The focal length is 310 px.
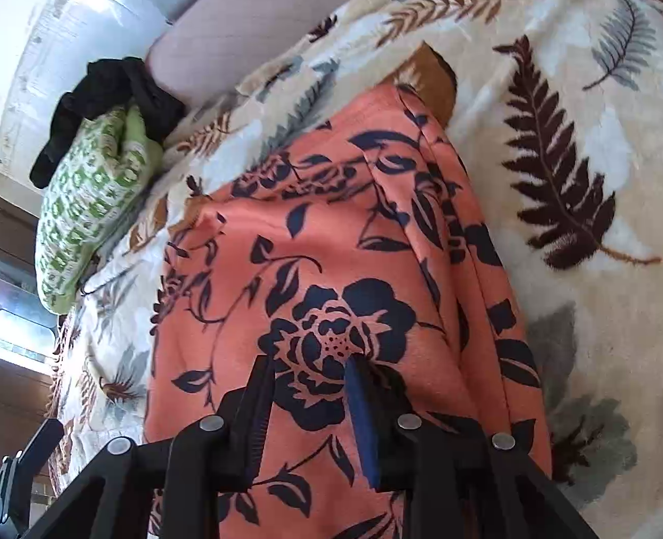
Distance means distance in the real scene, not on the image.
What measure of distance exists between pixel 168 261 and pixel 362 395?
8.93 inches

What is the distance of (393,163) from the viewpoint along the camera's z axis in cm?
15.6

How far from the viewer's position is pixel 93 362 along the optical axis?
1.268 ft

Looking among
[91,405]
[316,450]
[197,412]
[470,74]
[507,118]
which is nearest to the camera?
[316,450]

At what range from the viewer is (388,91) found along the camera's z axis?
17.9cm

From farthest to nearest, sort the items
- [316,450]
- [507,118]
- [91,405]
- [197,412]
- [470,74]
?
[91,405] → [470,74] → [507,118] → [197,412] → [316,450]

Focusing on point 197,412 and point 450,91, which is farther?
point 450,91

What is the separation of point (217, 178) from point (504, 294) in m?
0.348

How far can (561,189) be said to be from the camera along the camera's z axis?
137mm

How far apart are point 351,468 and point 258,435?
0.047 meters

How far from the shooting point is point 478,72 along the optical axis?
20.1 cm

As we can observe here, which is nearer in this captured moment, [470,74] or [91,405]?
[470,74]

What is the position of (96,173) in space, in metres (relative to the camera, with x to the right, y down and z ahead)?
(-0.401, -0.171, 0.411)

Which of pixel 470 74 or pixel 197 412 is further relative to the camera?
pixel 470 74

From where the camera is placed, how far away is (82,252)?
0.501 metres

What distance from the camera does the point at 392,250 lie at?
0.426 feet

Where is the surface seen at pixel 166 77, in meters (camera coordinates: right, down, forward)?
(-0.287, -0.349, 0.427)

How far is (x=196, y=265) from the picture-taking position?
20.7cm

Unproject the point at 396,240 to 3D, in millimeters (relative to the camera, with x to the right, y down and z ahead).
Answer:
(28, -13, 132)

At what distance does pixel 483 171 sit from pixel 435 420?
0.150m

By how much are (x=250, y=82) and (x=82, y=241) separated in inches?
17.54

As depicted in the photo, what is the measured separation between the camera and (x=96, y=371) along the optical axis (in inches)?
13.97

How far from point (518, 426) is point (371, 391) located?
57mm
